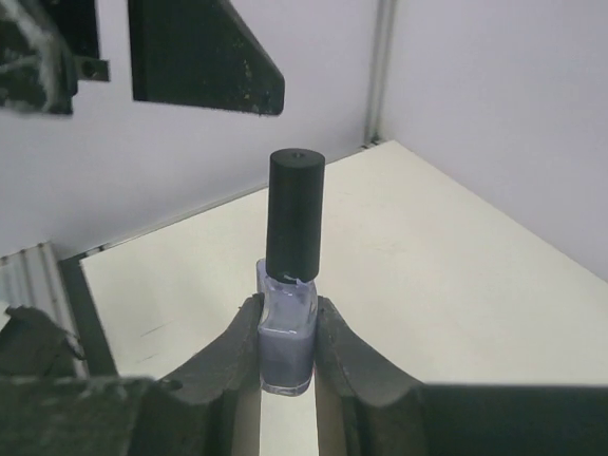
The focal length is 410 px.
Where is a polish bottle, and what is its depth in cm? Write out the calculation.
Pixel: (288, 269)
Edges: (281, 394), (294, 149)
Span in pixels = √((294 − 281)² + (394 − 149)²) = 245 px
True span ≈ 7.2 cm
Depth = focal length × true span / span in pixels = 410 × 7.2 / 245 = 12.0 cm
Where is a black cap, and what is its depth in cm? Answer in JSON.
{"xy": [296, 169], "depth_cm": 10.6}
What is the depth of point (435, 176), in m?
0.844
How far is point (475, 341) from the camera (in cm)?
57.6
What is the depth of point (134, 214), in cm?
80.9
